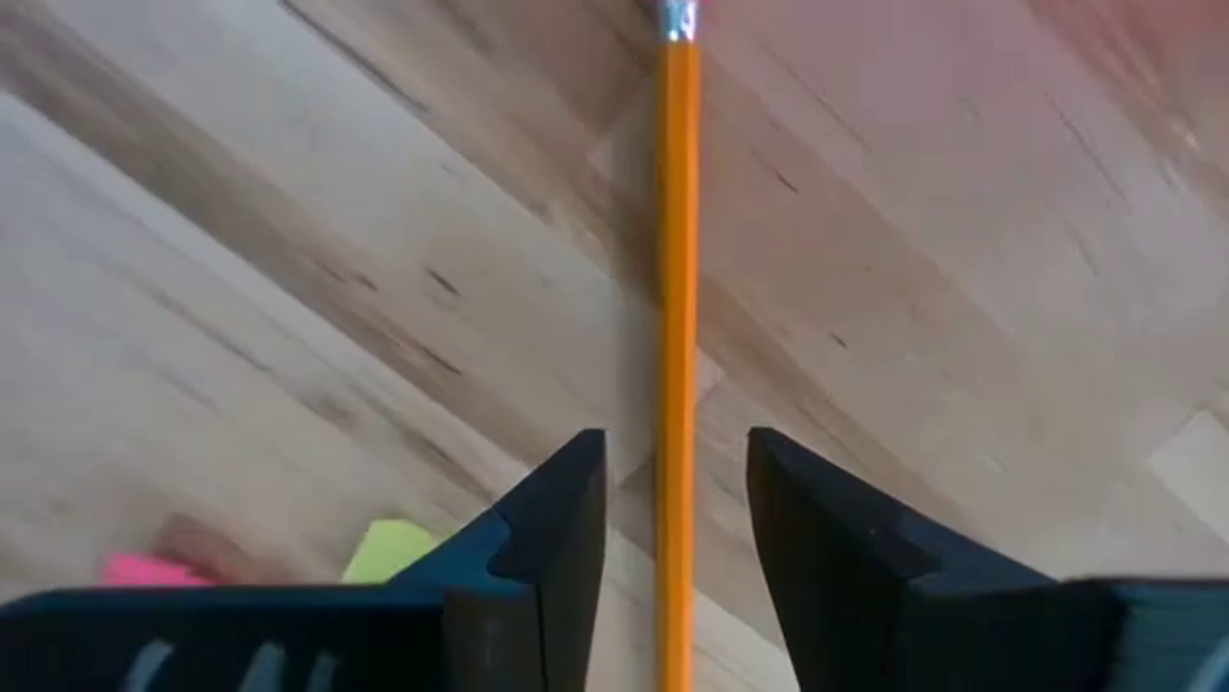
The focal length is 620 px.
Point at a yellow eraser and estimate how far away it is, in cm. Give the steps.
Pixel: (394, 548)
Edge pixels: (342, 576), (418, 525)
Size in the image = sqrt((418 - 342)**2 + (576 - 525)**2) = 92 px
Real size ~ 2.1 cm
Distance from the camera = focal length * real size / size in the image = 620 * 2.1 / 92 = 14.2 cm
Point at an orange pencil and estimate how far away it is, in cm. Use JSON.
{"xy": [676, 289], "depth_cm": 12.0}
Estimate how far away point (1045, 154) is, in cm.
11.6
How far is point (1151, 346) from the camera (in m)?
0.128
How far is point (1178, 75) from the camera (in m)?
0.113
